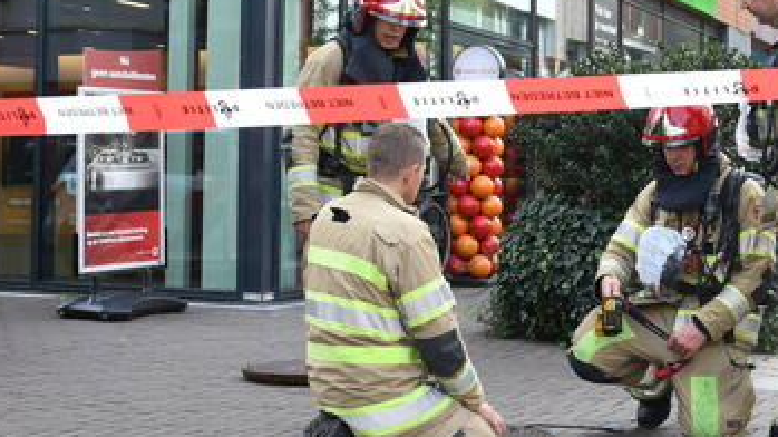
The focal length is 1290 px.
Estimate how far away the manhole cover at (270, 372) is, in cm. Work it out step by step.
Endpoints: (240, 373), (307, 373)
True size ≈ 36.9 cm
Size in the image = 307 - 240 = 67 px
Depth = focal length · true size / size in the image = 1290 · 36.9 / 67 = 710.5 cm
